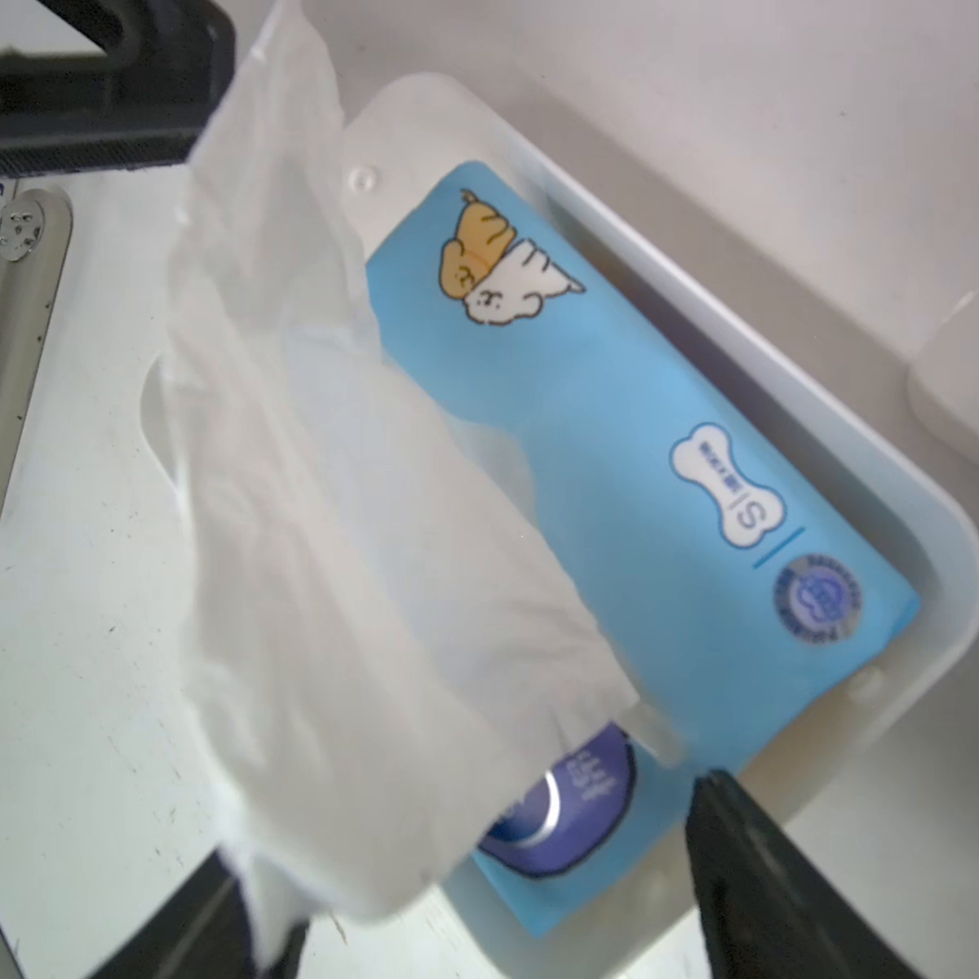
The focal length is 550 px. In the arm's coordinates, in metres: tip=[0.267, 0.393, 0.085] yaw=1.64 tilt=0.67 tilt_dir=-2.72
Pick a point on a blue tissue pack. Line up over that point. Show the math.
Blue tissue pack: pixel (743, 596)
Where the gripper would land: (497, 800)
Offset right in the picture ≈ 0.043 m
Offset up in the picture ≈ 0.032 m
Picture right, in the arm's axes = (cos(yaw), sin(yaw)) = (cos(1.64), sin(1.64)) = (-0.069, 0.998)
Picture up, in the arm's axes = (-sin(yaw), cos(yaw)) = (-0.998, -0.069)
Move = offset right × picture right + offset up × picture up = 0.043 × (-0.069, 0.998) + 0.032 × (-0.998, -0.069) = (-0.035, 0.041) m
Target = tip + move = (0.267, 0.393) + (-0.035, 0.041) = (0.232, 0.434) m
Distance to move = √((-0.035)² + 0.041²) = 0.054 m
Already lined up (within 0.02 m)? 0.054 ≥ 0.02, so no
